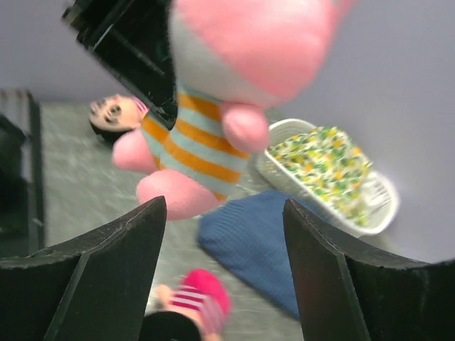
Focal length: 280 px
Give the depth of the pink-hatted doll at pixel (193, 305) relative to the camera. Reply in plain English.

The camera is separated from the pink-hatted doll at pixel (193, 305) by 388 millimetres.

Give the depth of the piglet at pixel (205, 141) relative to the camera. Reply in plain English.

The camera is separated from the piglet at pixel (205, 141) by 173 millimetres.

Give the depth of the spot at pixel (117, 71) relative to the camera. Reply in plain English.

The camera is separated from the spot at pixel (117, 71) by 203 millimetres.

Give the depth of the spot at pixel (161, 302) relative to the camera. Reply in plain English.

The camera is separated from the spot at pixel (161, 302) by 410 millimetres.

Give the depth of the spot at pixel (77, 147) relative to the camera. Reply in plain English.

The camera is separated from the spot at pixel (77, 147) by 605 millimetres.

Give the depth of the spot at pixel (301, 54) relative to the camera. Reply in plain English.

The camera is separated from the spot at pixel (301, 54) by 136 millimetres.

